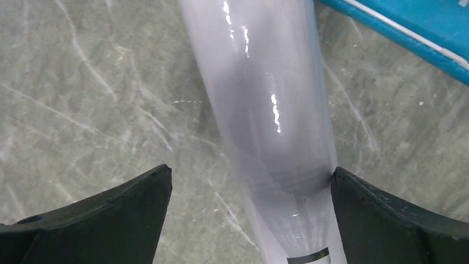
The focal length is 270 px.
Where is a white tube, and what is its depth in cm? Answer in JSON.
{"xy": [250, 23], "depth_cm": 12.0}
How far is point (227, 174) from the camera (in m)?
0.220
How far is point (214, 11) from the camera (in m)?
0.121
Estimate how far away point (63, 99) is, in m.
0.197
